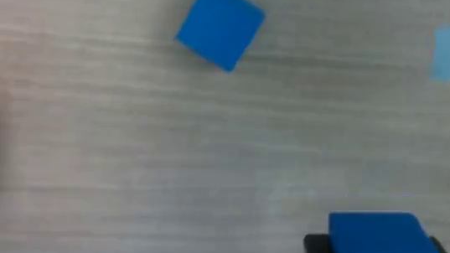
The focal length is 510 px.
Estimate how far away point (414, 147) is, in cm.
23.3
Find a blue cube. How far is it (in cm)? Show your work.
Location: (222, 23)
Endpoints: (192, 8), (249, 42)
Span in pixels = √((249 − 192)² + (42 − 8)²) = 66 px
Real span ≈ 2.5 cm
Distance = focal length × real span ÷ span in pixels = 510 × 2.5 ÷ 66 = 19.3 cm
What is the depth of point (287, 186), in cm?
24.1
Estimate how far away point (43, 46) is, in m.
0.23
